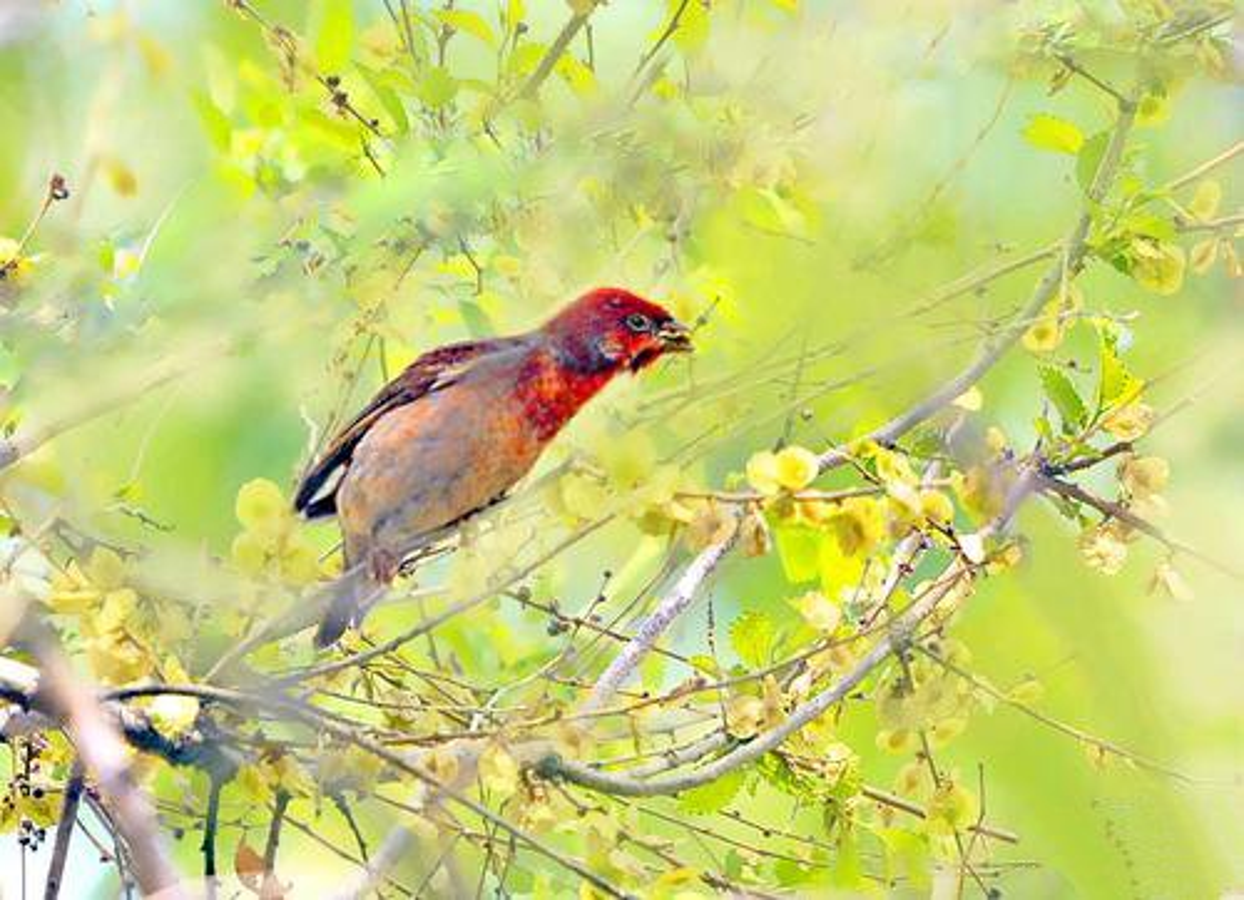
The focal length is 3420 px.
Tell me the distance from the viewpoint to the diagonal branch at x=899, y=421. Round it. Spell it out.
one hundred two centimetres
